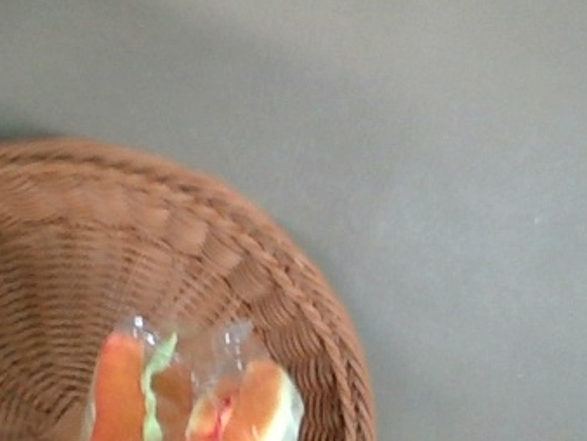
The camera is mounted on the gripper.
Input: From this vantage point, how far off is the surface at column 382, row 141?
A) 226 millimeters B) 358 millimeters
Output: B) 358 millimeters
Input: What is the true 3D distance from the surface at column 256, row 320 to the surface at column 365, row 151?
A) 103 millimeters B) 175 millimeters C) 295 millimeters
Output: A) 103 millimeters
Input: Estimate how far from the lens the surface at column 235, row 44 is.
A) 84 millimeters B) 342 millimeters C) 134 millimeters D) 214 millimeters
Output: B) 342 millimeters
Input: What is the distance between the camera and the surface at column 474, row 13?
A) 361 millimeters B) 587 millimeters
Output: A) 361 millimeters
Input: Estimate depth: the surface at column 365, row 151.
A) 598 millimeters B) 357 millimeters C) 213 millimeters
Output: B) 357 millimeters
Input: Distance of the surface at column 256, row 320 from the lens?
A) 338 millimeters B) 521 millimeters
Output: A) 338 millimeters
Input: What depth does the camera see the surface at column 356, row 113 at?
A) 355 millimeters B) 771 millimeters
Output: A) 355 millimeters
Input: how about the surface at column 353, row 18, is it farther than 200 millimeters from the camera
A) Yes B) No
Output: A) Yes
